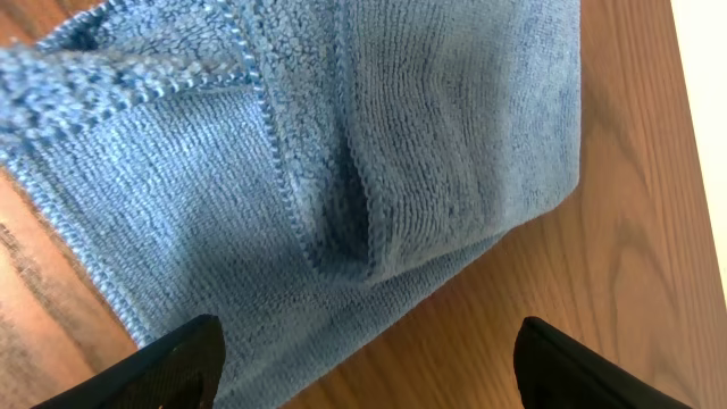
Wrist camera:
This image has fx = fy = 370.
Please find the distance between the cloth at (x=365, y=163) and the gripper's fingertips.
0.045m
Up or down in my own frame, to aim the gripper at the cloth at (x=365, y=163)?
up
